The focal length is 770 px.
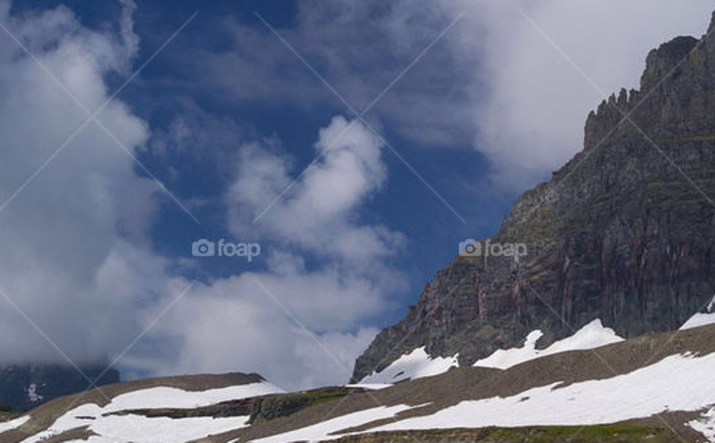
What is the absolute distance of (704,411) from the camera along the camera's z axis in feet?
245

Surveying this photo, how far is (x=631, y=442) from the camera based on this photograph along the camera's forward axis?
70.7 m

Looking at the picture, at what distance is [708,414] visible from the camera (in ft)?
242

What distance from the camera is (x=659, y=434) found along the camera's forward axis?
71.0 metres
